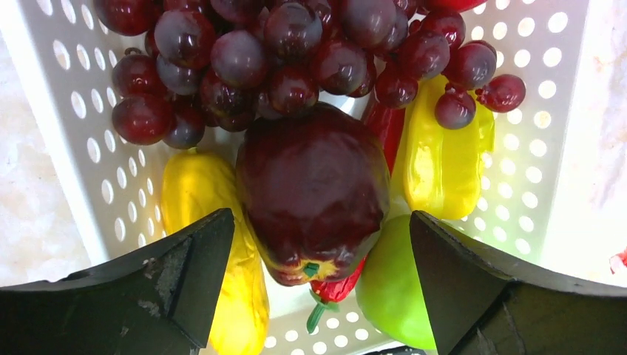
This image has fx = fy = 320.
quick check: the green fruit at (390, 301) to the left of gripper?
nope
Is the red chili at (330, 292) within 0.039 metres of the gripper's fingertips by straight-line distance?
nope
